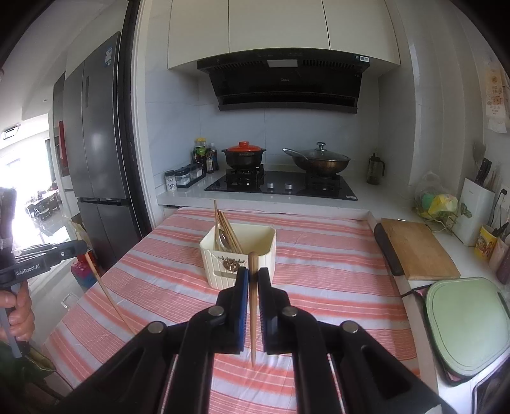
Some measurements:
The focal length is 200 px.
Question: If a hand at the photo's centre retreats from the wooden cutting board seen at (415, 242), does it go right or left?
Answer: Left.

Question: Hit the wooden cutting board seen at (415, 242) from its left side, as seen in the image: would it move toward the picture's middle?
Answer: No.

